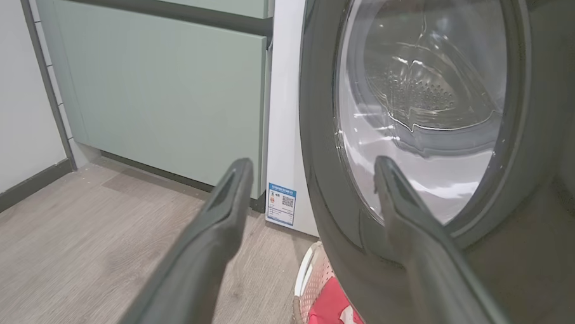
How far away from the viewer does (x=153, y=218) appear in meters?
0.866

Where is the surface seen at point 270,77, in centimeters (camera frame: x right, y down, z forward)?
(-3.3, -15.9, 58.6)

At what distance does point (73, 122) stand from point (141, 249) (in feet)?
1.382

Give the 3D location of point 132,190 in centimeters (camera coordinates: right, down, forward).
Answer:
(-43.4, 7.9, 94.5)

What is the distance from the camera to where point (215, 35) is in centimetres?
57.8

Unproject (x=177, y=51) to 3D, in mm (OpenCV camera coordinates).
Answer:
(-221, -221, 633)

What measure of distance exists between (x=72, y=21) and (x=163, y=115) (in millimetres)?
282

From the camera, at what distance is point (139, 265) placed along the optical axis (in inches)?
29.23

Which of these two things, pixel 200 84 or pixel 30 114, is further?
pixel 30 114

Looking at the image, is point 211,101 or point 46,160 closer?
point 211,101

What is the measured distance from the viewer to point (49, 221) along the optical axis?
83.3 cm

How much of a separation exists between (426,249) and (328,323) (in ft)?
1.881

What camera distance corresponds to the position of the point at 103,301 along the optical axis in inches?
26.32

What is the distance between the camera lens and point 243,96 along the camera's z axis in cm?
63.0

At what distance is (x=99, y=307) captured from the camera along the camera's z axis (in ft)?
2.158

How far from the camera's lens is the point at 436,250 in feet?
0.225

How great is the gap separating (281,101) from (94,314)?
0.532 metres

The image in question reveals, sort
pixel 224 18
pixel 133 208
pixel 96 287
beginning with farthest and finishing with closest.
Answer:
1. pixel 133 208
2. pixel 96 287
3. pixel 224 18

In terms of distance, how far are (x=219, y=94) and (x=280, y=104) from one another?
135mm

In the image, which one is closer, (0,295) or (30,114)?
(0,295)

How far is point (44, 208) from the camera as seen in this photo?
0.865 meters

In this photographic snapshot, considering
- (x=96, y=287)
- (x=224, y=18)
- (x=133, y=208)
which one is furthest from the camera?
(x=133, y=208)

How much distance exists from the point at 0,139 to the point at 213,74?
0.571 meters
